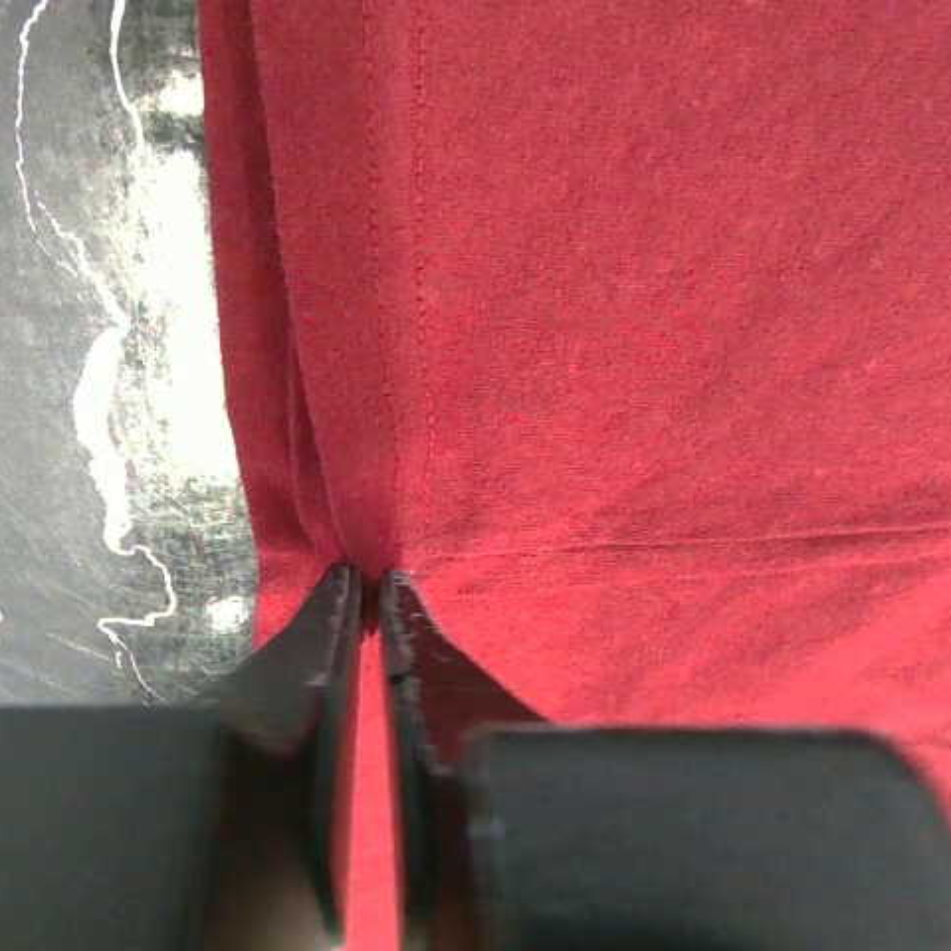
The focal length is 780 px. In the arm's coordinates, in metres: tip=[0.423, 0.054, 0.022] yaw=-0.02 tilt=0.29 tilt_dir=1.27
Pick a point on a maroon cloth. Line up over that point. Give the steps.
Maroon cloth: at (619, 298)
Where the gripper would land: (371, 582)
Gap right in the picture ≈ 0.039 m
Gap up in the picture ≈ 0.056 m
Picture right, in the arm's axes = (cos(yaw), sin(yaw)) = (cos(-0.02), sin(-0.02)) = (1.000, -0.020)
Picture up, in the arm's axes = (-sin(yaw), cos(yaw)) = (0.020, 1.000)
Move = gap right × picture right + gap up × picture up = 0.039 × (1.000, -0.020) + 0.056 × (0.020, 1.000) = (0.040, 0.055) m
Target = tip + move = (0.423, 0.054) + (0.040, 0.055) = (0.463, 0.109) m
Distance to move = √(0.040² + 0.055²) = 0.068 m
Lined up before moving (within 0.02 m)? 0.068 ≥ 0.02, so no
